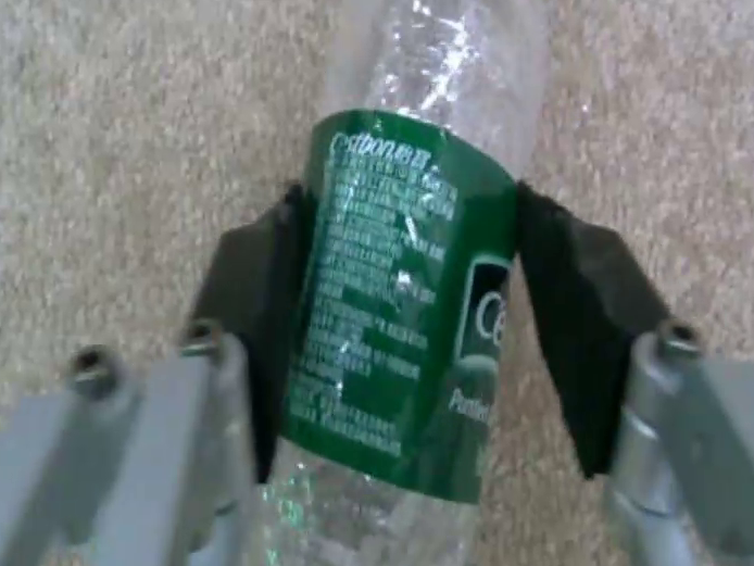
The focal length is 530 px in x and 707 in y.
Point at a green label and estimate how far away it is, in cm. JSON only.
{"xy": [393, 365], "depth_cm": 11.2}
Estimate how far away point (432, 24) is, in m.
0.12
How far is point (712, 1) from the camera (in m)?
0.17
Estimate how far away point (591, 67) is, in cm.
16.6
